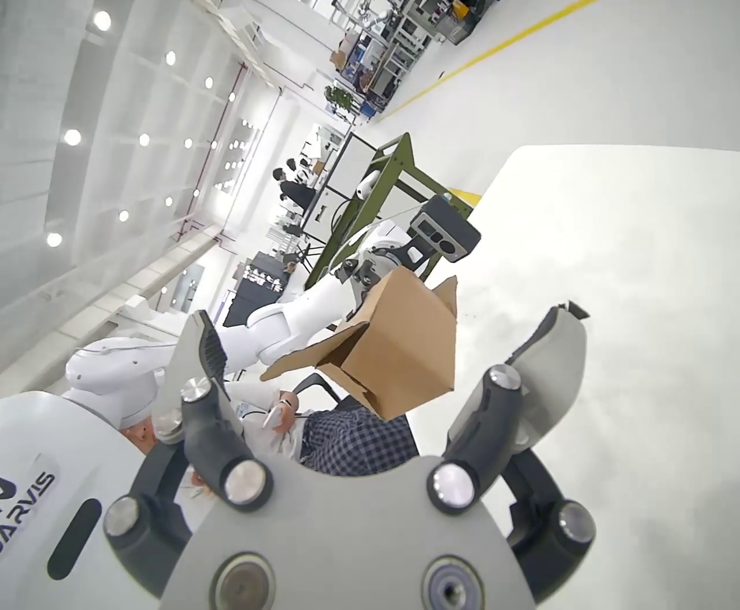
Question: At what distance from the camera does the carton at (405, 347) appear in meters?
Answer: 0.21

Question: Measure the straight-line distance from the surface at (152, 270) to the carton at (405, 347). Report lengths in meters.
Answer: 6.74

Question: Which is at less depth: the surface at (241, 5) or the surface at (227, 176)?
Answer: surface at (241, 5)

